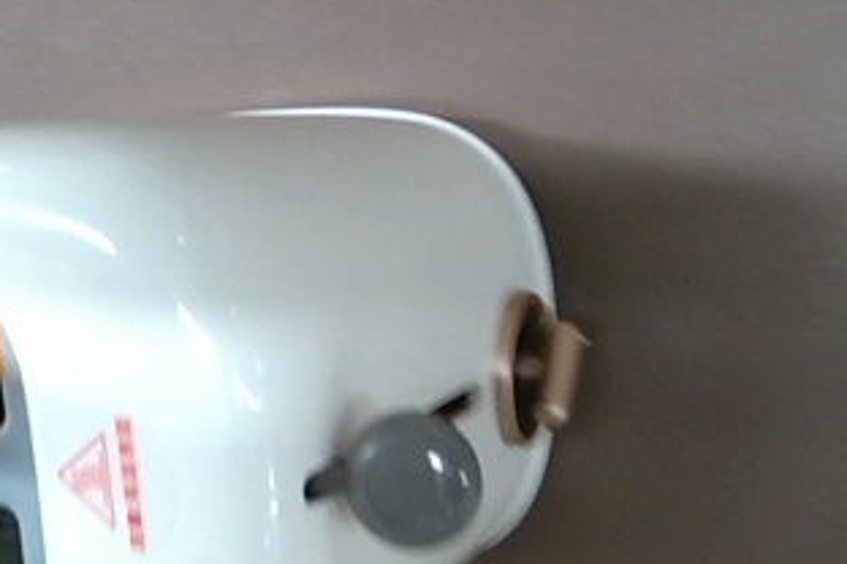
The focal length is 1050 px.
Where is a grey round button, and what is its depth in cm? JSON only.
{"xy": [411, 481], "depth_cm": 17.5}
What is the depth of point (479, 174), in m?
0.275
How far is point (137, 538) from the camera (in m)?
0.182
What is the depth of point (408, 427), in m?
0.175
